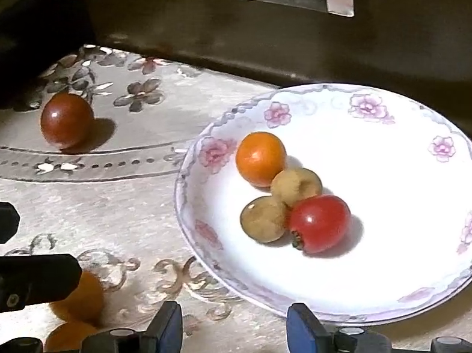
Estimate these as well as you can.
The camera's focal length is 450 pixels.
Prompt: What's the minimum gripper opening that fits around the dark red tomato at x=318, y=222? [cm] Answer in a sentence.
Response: To grasp the dark red tomato at x=318, y=222, the gripper must open about 3.2 cm.

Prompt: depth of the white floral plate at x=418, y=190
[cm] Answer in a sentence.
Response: Relative to the camera, the white floral plate at x=418, y=190 sits at a depth of 25.3 cm.

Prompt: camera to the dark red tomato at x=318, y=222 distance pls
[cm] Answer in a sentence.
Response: The dark red tomato at x=318, y=222 sits 22.2 cm from the camera.

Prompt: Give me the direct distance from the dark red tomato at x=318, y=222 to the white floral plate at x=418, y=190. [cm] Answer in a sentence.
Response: The direct distance between the dark red tomato at x=318, y=222 and the white floral plate at x=418, y=190 works out to 7.8 cm.

